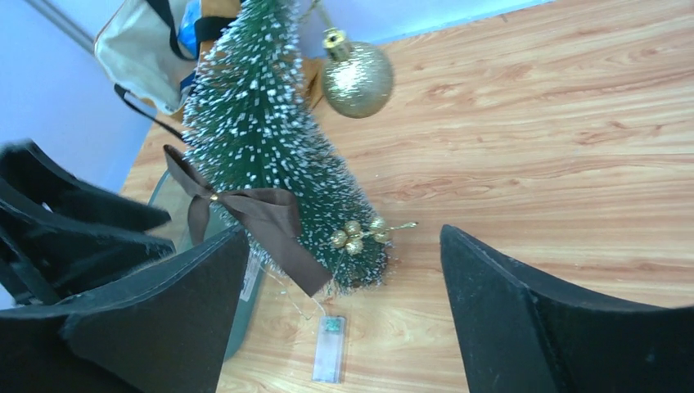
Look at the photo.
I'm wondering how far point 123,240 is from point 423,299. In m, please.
approx. 0.327m
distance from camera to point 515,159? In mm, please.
approx. 469mm
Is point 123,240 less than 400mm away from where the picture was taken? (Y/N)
Y
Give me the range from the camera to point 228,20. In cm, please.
approx. 49.4cm
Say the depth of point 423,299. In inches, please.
approx. 17.0in
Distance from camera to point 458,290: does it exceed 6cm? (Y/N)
Y
